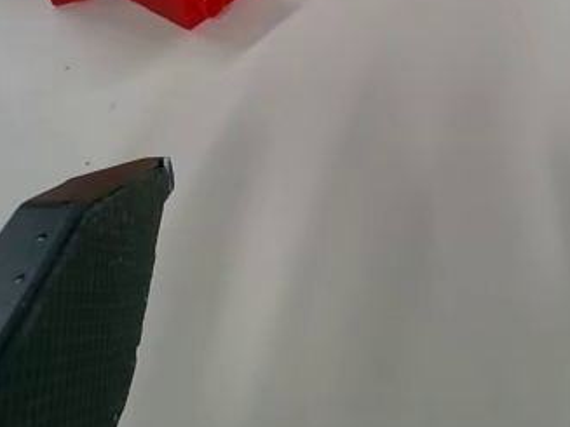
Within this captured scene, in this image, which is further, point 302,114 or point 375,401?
point 302,114

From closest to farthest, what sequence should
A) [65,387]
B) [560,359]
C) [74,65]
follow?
[65,387]
[560,359]
[74,65]

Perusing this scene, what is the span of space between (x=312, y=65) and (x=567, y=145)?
71 millimetres

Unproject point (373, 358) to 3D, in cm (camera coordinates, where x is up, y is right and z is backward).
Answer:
(-2.7, 1.7, -13.5)

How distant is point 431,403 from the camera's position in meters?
0.128

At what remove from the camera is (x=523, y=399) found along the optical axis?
12.6 cm

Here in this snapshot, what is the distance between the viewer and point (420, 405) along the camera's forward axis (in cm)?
12.8

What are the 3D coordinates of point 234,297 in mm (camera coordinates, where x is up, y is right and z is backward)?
(-17, -10, -147)

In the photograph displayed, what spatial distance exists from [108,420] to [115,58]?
13.4cm

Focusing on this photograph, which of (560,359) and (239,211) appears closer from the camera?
(560,359)

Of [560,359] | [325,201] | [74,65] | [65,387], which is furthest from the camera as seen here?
[74,65]

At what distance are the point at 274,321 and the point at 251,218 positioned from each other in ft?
0.086

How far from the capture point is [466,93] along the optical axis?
0.175 m

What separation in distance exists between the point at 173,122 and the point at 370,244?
62 millimetres

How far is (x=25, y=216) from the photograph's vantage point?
0.255ft

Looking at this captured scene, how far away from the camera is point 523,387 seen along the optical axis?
0.416 ft

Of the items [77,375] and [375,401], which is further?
[375,401]

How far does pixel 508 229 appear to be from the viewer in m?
0.148

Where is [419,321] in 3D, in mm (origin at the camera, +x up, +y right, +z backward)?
(-21, 27, -138)

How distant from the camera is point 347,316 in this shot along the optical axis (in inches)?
5.55

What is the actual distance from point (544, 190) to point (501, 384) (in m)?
0.049

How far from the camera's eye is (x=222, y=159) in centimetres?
16.9

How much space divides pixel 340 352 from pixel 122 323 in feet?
0.194
